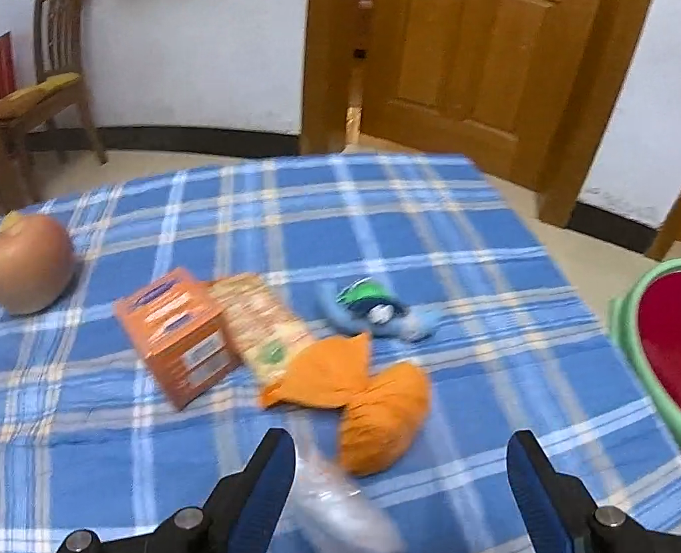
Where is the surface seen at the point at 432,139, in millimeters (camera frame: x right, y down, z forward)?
(353, -562, 1577)

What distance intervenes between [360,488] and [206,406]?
0.090 meters

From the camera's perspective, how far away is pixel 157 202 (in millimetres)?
338

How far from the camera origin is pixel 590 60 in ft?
3.272

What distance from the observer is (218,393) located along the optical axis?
20.6 cm

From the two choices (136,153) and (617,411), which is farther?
(136,153)

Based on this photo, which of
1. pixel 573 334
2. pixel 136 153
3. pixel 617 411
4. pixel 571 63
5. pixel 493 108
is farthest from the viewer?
pixel 136 153

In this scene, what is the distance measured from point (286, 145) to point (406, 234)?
1.270m

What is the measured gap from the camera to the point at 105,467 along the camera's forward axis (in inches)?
6.69

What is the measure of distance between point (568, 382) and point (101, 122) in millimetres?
2039

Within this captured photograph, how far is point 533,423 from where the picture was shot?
0.639 ft

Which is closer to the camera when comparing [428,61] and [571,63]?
[571,63]

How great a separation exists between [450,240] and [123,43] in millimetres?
1683

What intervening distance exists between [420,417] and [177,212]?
0.846 feet

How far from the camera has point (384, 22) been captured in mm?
1376

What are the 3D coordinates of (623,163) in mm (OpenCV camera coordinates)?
(900, -406, 1082)

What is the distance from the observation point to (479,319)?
250 millimetres

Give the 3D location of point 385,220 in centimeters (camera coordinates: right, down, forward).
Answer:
(3.5, -4.5, 32.5)

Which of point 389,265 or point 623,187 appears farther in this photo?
point 623,187

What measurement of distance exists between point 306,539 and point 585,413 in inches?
6.67

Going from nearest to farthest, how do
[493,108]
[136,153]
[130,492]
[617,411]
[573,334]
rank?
[130,492]
[617,411]
[573,334]
[493,108]
[136,153]

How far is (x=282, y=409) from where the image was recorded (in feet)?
0.654

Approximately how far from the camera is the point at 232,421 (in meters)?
0.192
